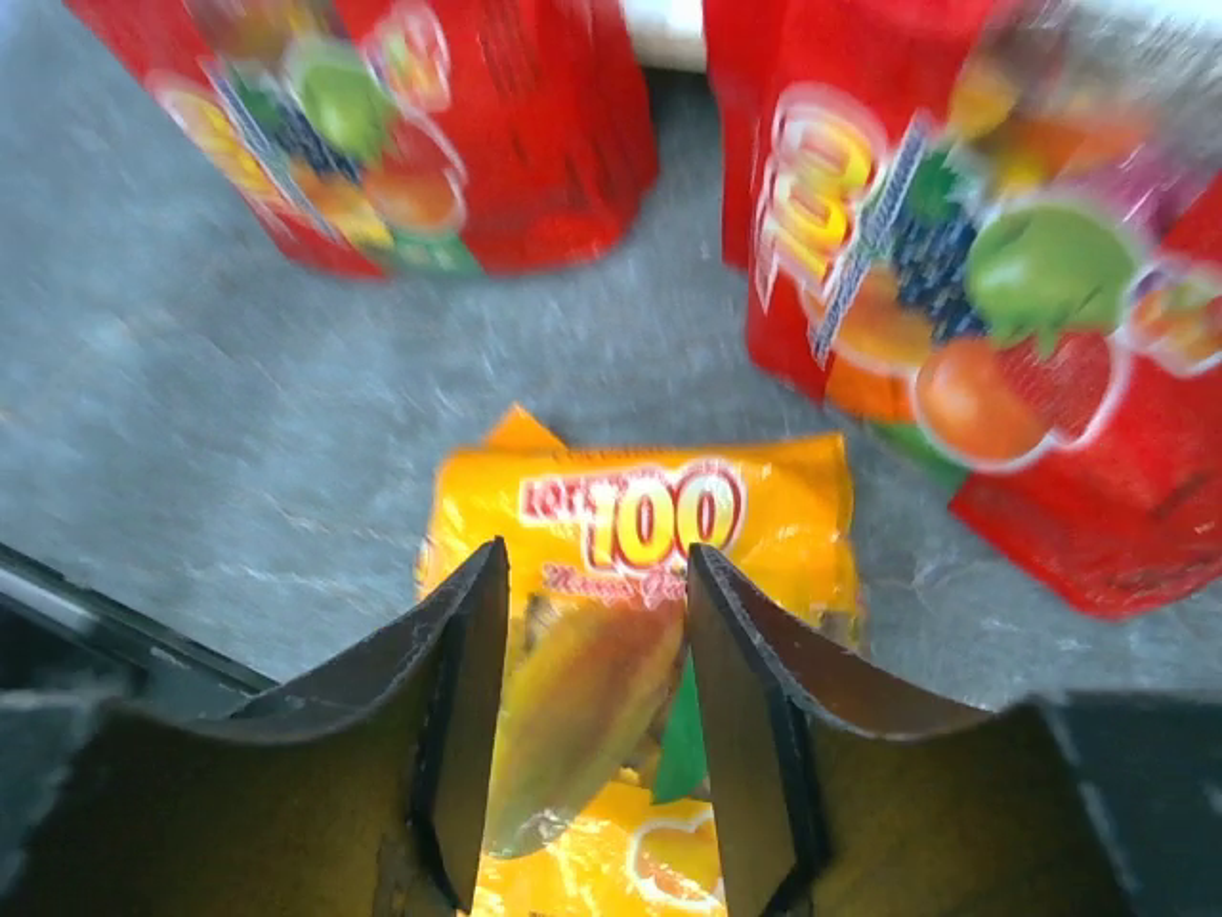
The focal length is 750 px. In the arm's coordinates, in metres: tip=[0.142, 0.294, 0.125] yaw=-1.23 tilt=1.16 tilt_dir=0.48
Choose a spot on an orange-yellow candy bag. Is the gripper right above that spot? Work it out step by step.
Orange-yellow candy bag: pixel (587, 835)
Where the gripper would land: (677, 596)
Error right in the picture ≈ -0.021 m
Error up in the picture ≈ -0.060 m
Picture right, in the arm's axes = (cos(yaw), sin(yaw)) = (cos(-1.23), sin(-1.23)) = (0.334, -0.942)
Picture up, in the arm's axes = (-sin(yaw), cos(yaw)) = (0.942, 0.334)
Move = error right × picture right + error up × picture up = -0.021 × (0.334, -0.942) + (-0.060) × (0.942, 0.334) = (-0.064, 0.000) m
Goal = tip + move = (0.142, 0.294) + (-0.064, 0.000) = (0.078, 0.294) m
Distance to move = √((-0.064)² + 0.000²) = 0.064 m
Lined up (within 0.02 m)? 0.064 ≥ 0.02, so no
